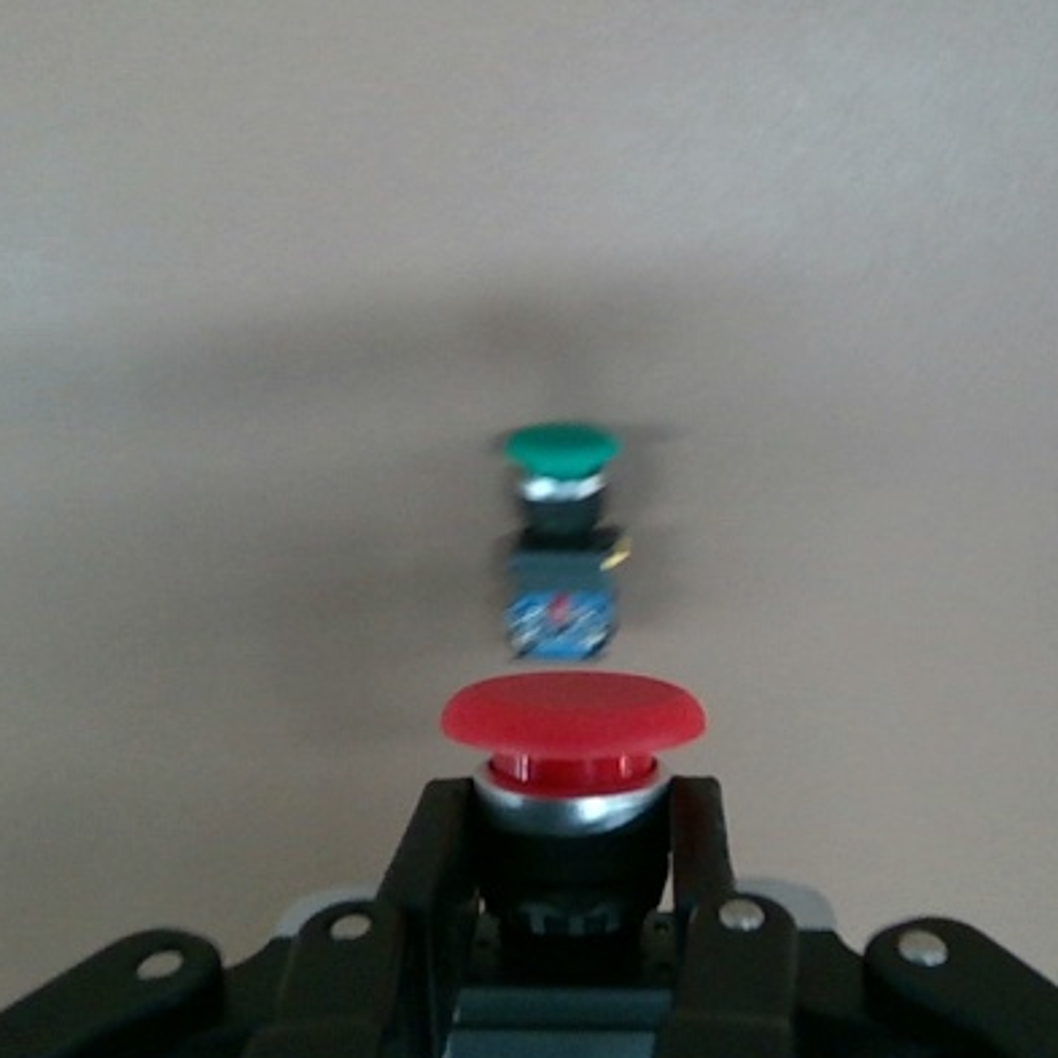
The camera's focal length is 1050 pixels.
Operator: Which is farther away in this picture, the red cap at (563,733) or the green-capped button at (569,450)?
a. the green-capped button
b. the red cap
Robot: a.
